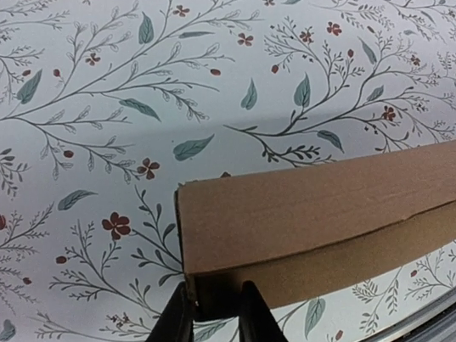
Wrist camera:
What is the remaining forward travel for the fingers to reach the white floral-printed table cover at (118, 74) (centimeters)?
15.6cm.

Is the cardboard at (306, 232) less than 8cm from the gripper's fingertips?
Yes.

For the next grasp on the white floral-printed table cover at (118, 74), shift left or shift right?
Left.

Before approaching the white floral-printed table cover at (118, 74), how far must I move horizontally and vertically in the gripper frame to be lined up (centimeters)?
Left 7.8cm and up 4.8cm.

